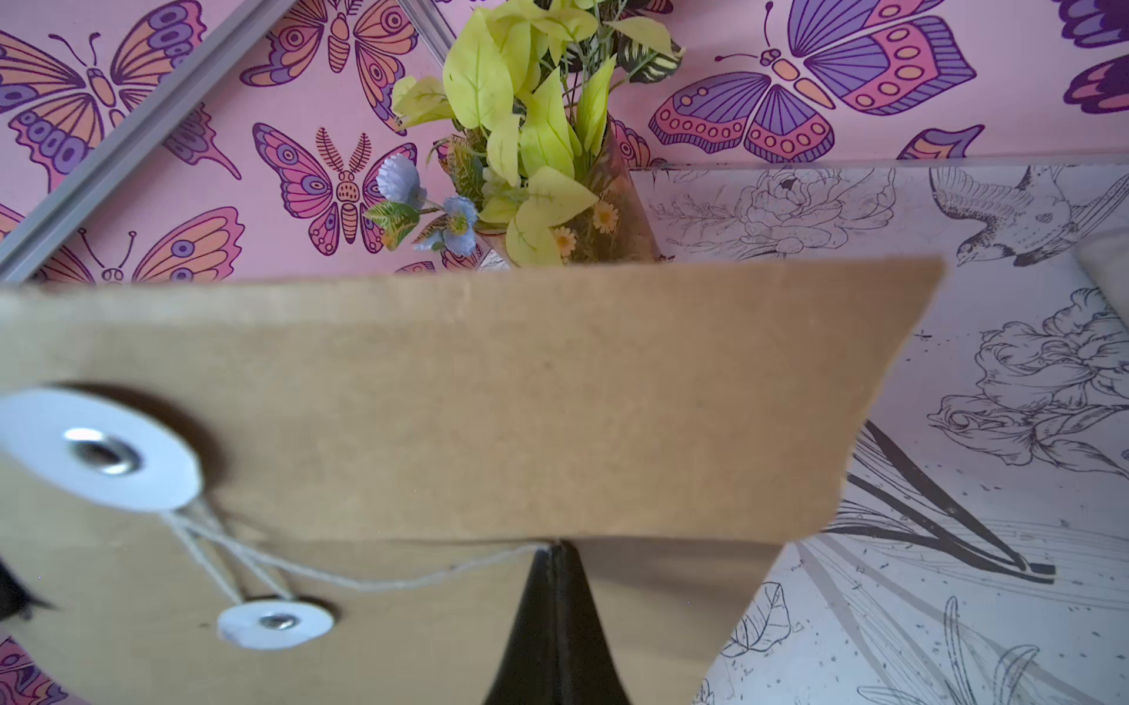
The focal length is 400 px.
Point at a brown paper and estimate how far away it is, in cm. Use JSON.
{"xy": [680, 388], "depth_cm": 6.2}
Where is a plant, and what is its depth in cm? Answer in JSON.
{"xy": [523, 89], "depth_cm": 33.2}
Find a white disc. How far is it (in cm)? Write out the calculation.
Position in the image: (264, 625)
Edge pixels: (217, 624), (333, 624)
Size in the image = 333 - 217 = 116 px
Real size ≈ 3.2 cm
Depth = focal length × real size / size in the image = 400 × 3.2 / 116 = 11.0 cm
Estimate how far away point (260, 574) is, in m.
0.096
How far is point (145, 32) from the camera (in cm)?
42.4
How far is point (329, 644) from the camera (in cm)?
11.9
